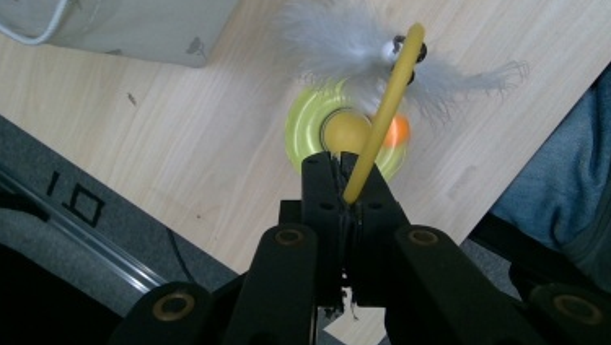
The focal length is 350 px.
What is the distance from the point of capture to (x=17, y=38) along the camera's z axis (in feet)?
0.60

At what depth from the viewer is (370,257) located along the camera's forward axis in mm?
86

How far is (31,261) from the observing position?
116.4cm

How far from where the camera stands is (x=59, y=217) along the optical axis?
1.22 metres

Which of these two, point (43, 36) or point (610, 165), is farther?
point (610, 165)

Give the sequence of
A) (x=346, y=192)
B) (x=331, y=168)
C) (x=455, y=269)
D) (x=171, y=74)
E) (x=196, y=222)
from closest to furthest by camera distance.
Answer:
1. (x=455, y=269)
2. (x=346, y=192)
3. (x=331, y=168)
4. (x=171, y=74)
5. (x=196, y=222)

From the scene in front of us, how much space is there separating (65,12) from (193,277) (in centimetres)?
111.1

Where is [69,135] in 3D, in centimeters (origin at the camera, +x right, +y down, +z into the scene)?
(-28.3, -4.4, 42.0)

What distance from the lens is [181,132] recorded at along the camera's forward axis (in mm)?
392

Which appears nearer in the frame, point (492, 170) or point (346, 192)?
point (346, 192)

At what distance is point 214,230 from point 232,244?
2.7 cm

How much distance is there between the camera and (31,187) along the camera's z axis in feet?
3.99

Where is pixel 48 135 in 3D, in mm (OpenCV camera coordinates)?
(-313, -45, 425)

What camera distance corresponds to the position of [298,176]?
1.240 ft

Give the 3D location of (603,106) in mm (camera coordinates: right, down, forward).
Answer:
(306, -68, 358)

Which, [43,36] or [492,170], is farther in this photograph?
[492,170]

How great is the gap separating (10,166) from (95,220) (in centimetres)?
36.0

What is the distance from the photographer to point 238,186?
393mm

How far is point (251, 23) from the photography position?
352mm

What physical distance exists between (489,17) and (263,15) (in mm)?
212

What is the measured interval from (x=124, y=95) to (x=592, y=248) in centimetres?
54.5

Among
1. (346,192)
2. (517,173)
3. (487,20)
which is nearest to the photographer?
(346,192)

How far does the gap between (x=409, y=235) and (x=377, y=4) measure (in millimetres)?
308
